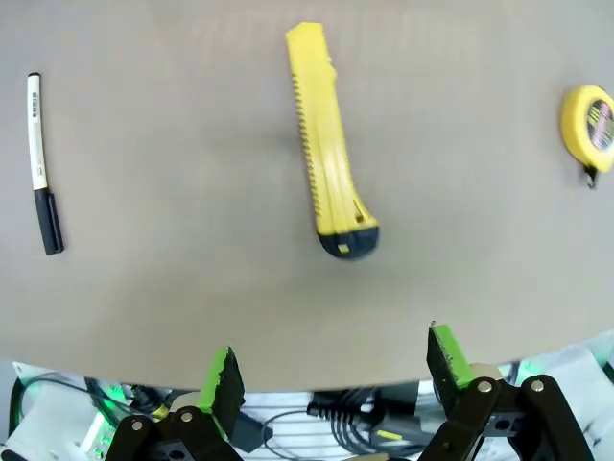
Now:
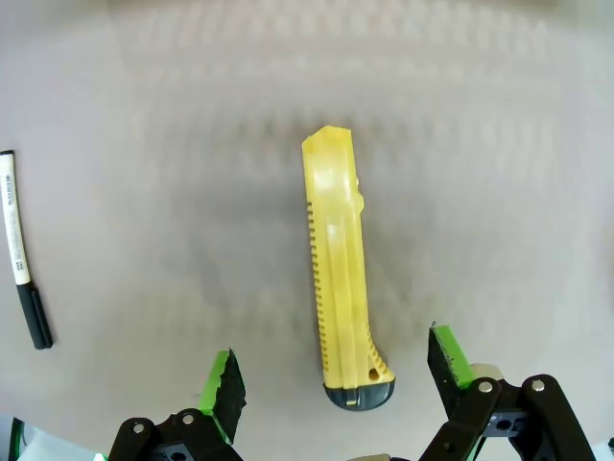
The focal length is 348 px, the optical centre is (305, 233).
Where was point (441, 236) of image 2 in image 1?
[401, 102]
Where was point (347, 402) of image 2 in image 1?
[340, 247]
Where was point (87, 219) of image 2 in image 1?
[108, 117]
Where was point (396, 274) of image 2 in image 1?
[368, 133]
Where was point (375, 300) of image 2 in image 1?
[353, 156]
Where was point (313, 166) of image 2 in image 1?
[295, 50]
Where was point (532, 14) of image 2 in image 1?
out of view
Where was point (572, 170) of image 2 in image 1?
[504, 54]
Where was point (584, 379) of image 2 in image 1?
[559, 252]
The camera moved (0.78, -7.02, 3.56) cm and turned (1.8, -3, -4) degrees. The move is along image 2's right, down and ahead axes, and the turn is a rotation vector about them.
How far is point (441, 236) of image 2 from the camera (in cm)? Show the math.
In image 1: (401, 102)
Lens distortion: too large to triangulate
Estimated depth ≈ 15.8 cm
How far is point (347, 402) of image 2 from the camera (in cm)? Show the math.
In image 1: (340, 247)
Lens distortion: too large to triangulate
Estimated depth ≈ 16.3 cm
